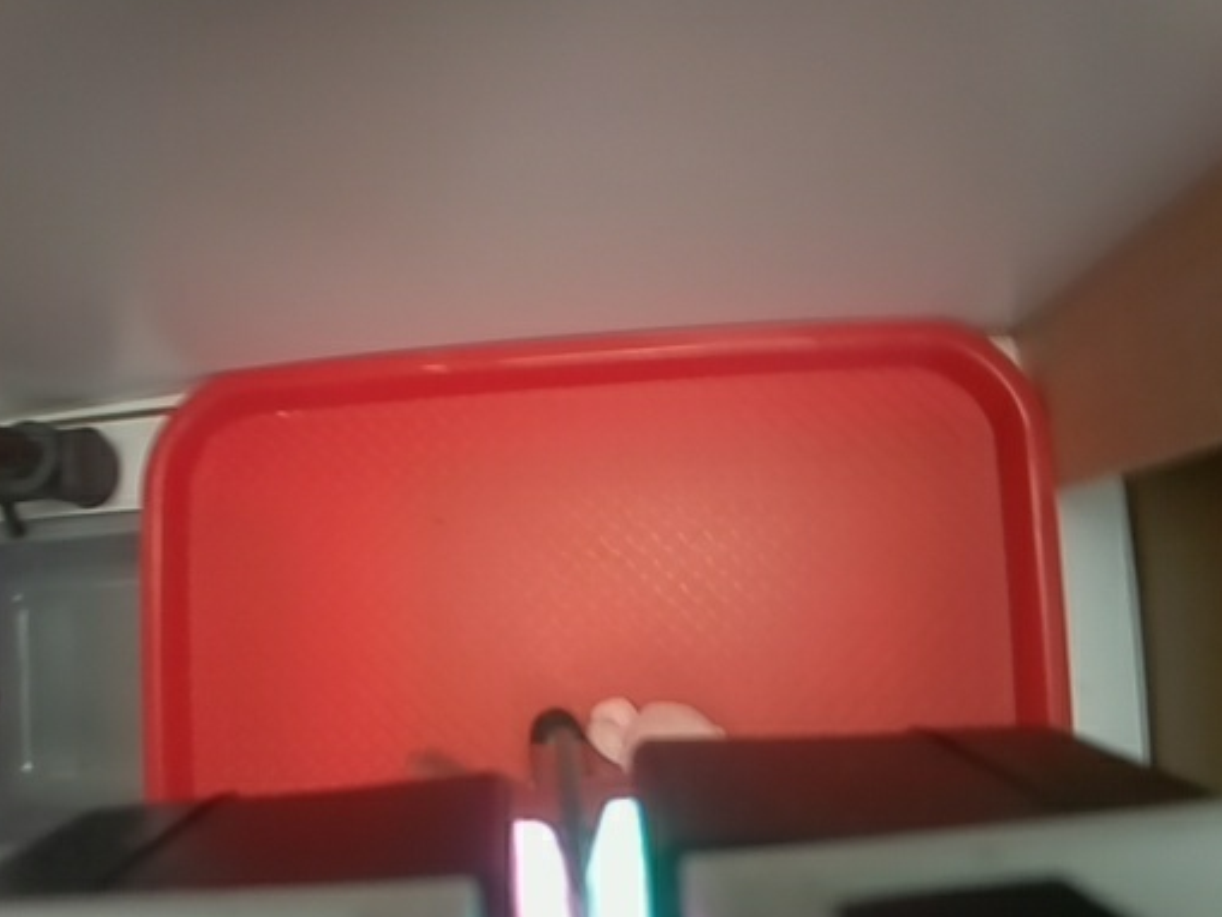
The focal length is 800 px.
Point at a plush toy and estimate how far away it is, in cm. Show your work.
Position in the image: (611, 721)
Edges: (593, 743), (690, 708)
Apparent size = √((690 - 593)² + (743 - 708)²) = 103 px
Real size ≈ 4.3 cm
Distance from the camera = focal length · real size / apparent size = 800 · 4.3 / 103 = 33.4 cm
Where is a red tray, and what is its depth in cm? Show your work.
Position in the image: (788, 526)
Edges: (146, 587), (1053, 513)
Apparent size = √((1053 - 146)² + (587 - 513)²) = 910 px
Real size ≈ 39.9 cm
Distance from the camera = focal length · real size / apparent size = 800 · 39.9 / 910 = 35.1 cm
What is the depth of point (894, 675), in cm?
33.7
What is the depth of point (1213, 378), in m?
0.231
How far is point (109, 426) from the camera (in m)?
0.389
